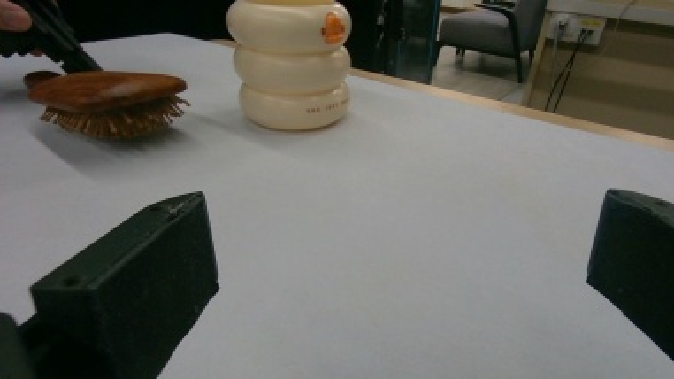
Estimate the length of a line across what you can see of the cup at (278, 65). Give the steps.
True span ≈ 9.7 cm
Endpoints: (234, 65), (349, 65)
Apparent span = 349 - 234 = 115 px
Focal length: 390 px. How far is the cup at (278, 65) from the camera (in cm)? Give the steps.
Distance from the camera = focal length · true span / apparent span = 390 · 9.7 / 115 = 32.9 cm
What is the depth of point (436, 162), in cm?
31.0
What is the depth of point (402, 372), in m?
0.152
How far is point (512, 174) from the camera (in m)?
0.296
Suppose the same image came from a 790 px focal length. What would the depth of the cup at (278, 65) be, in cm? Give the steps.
Distance from the camera = focal length · true span / apparent span = 790 · 9.7 / 115 = 66.6 cm
